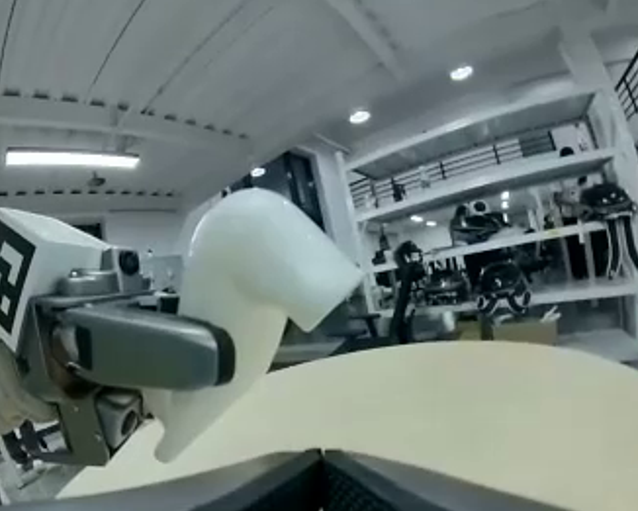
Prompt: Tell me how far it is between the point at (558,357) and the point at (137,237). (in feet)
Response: 14.4 feet

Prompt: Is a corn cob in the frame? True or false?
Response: false

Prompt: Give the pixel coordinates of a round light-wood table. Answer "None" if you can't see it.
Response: (556,431)

